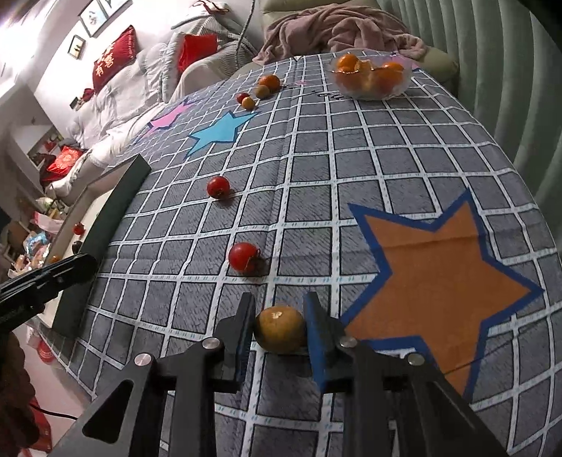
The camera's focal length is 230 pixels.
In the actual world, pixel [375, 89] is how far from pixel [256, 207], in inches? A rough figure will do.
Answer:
9 in
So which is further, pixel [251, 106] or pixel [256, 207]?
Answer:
Pixel [251, 106]
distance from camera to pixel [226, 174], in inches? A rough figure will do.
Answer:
9 in
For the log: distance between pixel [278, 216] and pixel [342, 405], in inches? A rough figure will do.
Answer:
5 in
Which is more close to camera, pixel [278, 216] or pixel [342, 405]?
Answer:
Pixel [342, 405]
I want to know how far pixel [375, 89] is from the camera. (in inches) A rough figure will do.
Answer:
9 in
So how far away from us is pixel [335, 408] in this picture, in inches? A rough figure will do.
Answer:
3 in
